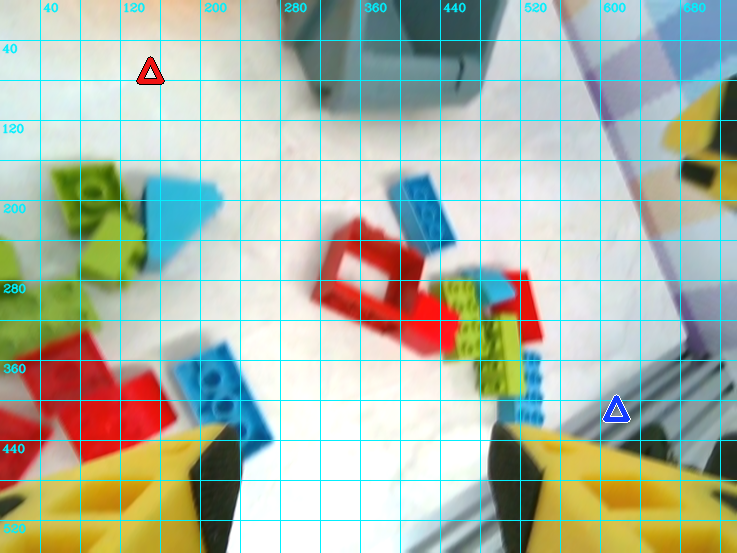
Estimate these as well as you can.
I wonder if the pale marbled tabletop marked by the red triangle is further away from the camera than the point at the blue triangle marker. no
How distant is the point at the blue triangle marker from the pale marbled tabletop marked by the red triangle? Approximately 51.6cm.
